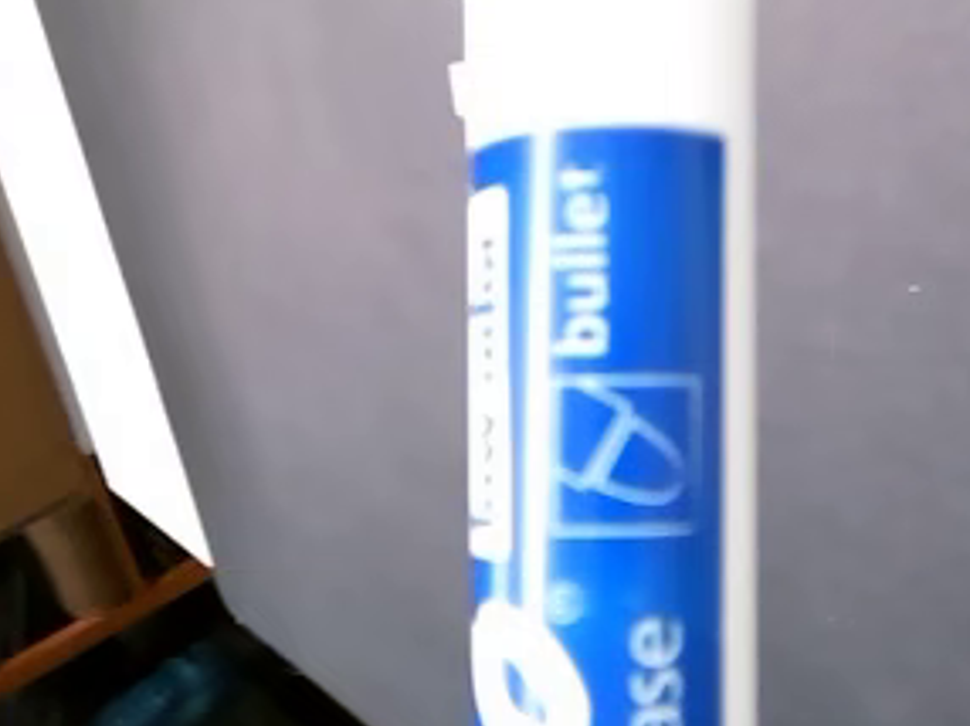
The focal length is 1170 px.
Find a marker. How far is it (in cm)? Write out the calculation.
Pixel: (598, 503)
Opposite edges: (468, 489), (752, 488)
Size in the image = sqrt((752 - 468)^2 + (489 - 488)^2) = 284 px
Real size: about 2.0 cm
Distance from the camera = focal length * real size / size in the image = 1170 * 2.0 / 284 = 8.2 cm
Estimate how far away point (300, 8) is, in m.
0.228
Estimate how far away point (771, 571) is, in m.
0.200
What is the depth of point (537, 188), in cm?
8.1
